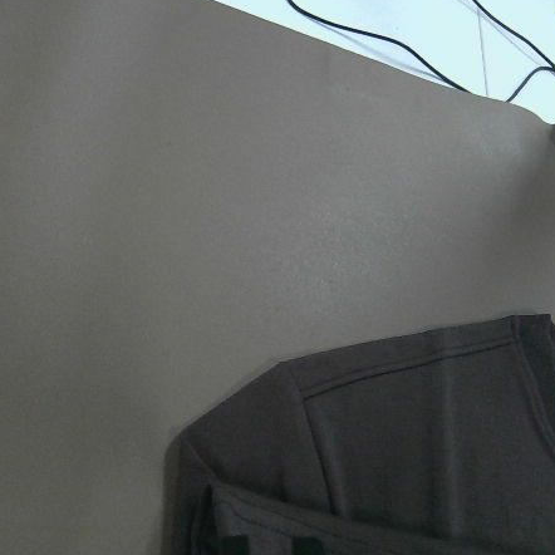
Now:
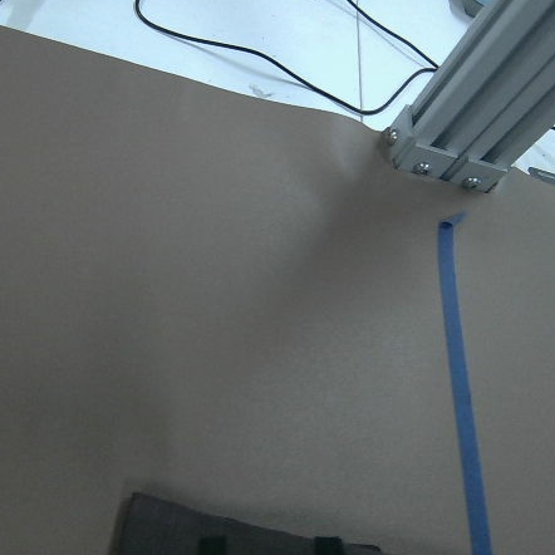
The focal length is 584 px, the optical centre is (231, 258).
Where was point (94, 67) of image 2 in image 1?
[309, 48]
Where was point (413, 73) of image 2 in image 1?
[532, 71]
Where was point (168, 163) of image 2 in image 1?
[381, 141]
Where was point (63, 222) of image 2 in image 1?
[305, 187]
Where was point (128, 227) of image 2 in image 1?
[357, 196]
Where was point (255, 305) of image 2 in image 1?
[466, 272]
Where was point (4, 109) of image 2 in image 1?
[244, 83]
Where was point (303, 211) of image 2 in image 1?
[494, 192]
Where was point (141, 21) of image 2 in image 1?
[290, 6]
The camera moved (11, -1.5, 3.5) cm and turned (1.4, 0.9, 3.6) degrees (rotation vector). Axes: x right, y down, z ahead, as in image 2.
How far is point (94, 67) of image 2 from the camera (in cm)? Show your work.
In image 1: (309, 48)
Lens distortion: small
Corrected for the turn = (309, 48) rotated by (-1.4, -0.9, -3.6) degrees = (286, 60)
Shift in x = 286 - 94 = 192 px
Pixels from centre = 286 - 231 = 55 px
Depth = (focal length × move right - pixels from centre × move ahead) / shift = (584 × 11 - 55 × 3.5) / 192 = (6424 - 192.5) / 192 = 6231.5 / 192 = 32.5 cm
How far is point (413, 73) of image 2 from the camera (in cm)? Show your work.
In image 1: (532, 71)
Lens distortion: small
Corrected for the turn = (532, 71) rotated by (-1.4, -0.9, -3.6) degrees = (507, 70)
Shift in x = 507 - 413 = 94 px
Pixels from centre = 507 - 231 = 276 px
Depth = (focal length × move right - pixels from centre × move ahead) / shift = (584 × 11 - 276 × 3.5) / 94 = (6424 - 966) / 94 = 5458 / 94 = 58.1 cm
